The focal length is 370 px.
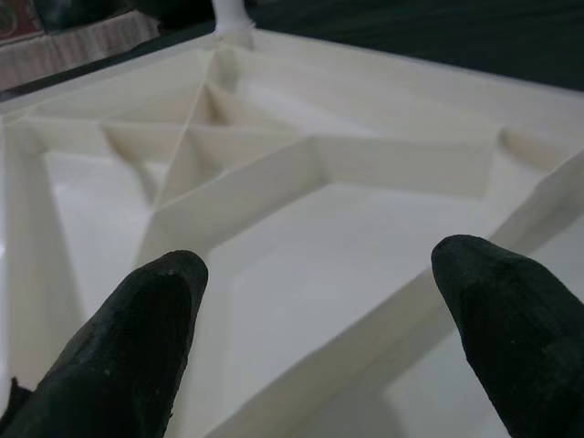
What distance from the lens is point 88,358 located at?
59 mm

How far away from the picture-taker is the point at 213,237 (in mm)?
203

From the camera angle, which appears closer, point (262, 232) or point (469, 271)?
point (469, 271)

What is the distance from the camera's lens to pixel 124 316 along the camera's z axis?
0.220 feet

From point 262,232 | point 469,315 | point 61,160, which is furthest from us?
point 61,160

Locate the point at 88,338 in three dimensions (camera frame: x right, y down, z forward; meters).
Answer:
(-0.035, 0.020, 0.063)

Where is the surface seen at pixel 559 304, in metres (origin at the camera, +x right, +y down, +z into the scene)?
(0.046, 0.015, 0.064)

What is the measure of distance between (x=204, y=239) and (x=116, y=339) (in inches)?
5.54

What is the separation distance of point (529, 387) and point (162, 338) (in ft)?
0.218

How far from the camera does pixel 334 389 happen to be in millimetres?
129

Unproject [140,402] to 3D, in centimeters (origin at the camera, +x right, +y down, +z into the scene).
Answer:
(-2.6, 3.1, 6.2)

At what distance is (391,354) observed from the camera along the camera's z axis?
135mm

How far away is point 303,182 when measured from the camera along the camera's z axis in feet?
0.728

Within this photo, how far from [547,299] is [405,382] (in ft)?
0.243

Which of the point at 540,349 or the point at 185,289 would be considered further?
the point at 185,289

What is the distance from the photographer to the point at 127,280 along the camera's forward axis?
7.7cm

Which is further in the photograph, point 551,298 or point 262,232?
point 262,232

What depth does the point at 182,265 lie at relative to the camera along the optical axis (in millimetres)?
89

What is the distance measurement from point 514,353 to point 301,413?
8.1 centimetres

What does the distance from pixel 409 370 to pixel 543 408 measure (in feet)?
0.236

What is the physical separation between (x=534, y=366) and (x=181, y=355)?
67mm

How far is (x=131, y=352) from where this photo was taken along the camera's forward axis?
6.2 cm

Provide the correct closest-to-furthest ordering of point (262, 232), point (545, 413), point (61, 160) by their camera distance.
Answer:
point (545, 413)
point (262, 232)
point (61, 160)
